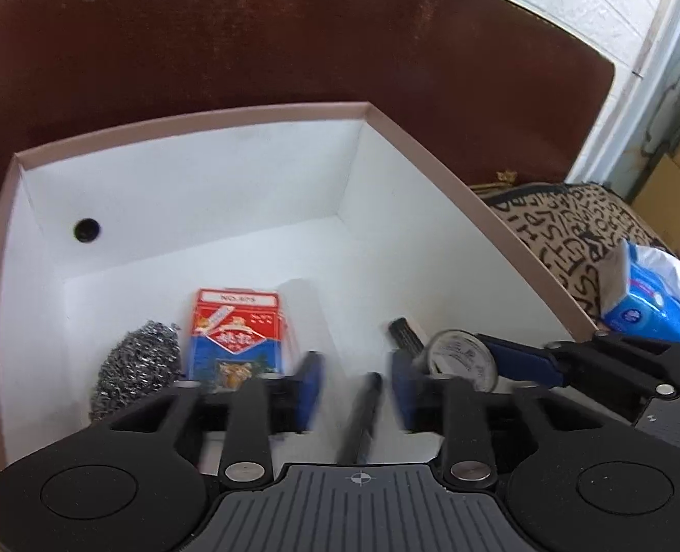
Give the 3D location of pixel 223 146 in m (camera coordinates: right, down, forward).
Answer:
(-0.082, -0.090, 0.250)

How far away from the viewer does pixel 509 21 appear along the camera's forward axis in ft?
0.94

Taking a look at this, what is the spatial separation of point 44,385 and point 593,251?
58.1cm

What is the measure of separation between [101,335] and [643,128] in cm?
117.6

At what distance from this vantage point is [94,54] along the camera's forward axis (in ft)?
0.55

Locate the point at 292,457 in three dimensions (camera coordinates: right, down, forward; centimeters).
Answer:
(-2.9, 11.0, 21.3)

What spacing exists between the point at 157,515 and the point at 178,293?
0.811 feet

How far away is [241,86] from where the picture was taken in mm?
236

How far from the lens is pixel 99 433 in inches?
2.58

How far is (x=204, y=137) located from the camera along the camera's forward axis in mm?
237

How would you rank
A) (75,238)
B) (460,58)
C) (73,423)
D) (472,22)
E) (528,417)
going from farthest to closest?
(460,58) → (472,22) → (75,238) → (73,423) → (528,417)

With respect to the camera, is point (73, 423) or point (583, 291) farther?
point (583, 291)

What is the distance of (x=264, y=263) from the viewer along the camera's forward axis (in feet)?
1.02

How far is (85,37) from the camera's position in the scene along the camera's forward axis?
0.512 ft

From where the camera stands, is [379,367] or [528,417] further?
[379,367]

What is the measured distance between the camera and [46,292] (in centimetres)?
19.7

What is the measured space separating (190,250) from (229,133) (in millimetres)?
108

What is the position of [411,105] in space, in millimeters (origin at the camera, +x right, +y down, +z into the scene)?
(64, -155, 319)

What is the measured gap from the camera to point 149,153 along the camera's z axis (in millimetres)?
223

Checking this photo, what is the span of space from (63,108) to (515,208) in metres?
0.48

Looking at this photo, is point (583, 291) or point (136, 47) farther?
point (583, 291)

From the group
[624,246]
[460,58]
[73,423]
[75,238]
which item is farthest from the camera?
[624,246]

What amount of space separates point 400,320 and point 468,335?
0.397ft
